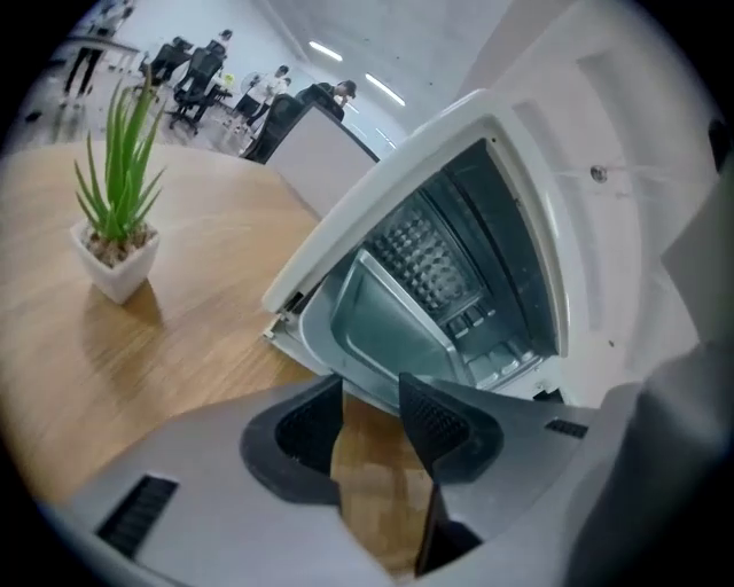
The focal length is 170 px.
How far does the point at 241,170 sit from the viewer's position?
28.4 centimetres

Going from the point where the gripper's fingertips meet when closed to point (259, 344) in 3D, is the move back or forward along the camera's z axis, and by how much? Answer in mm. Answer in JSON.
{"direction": "forward", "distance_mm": 29}

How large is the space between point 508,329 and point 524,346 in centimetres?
4.9

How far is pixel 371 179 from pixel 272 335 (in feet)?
0.427

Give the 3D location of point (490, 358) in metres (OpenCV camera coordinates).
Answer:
(0.220, 0.125, 0.268)

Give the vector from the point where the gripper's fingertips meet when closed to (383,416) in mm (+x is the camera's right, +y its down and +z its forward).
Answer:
(9, 106, 79)

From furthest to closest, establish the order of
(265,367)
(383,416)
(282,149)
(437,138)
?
(282,149) > (383,416) > (265,367) > (437,138)

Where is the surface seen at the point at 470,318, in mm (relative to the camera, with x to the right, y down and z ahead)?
(233, 64, 366)

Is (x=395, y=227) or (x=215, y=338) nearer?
(x=215, y=338)

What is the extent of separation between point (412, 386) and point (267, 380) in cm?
11.9

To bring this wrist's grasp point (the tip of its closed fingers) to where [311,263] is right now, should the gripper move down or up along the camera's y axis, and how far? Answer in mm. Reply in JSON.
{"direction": "up", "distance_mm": 73}

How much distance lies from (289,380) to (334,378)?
0.268 ft

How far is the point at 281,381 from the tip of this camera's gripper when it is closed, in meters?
0.094

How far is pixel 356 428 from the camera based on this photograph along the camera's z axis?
0.500 ft

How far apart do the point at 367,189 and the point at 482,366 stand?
0.337m

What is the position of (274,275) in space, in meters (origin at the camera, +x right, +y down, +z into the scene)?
(-0.125, -0.020, 0.208)

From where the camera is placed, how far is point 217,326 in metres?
0.116

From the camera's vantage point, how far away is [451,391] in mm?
68

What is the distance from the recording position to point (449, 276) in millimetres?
385

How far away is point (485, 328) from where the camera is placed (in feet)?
1.043

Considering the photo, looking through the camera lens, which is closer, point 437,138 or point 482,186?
point 437,138

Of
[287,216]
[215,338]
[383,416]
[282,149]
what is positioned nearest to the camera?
[215,338]

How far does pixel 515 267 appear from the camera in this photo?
166 mm

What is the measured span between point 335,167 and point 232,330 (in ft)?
1.649

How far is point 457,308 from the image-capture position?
40.9 centimetres

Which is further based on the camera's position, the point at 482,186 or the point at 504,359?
the point at 504,359

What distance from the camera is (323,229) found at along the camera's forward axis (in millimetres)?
108
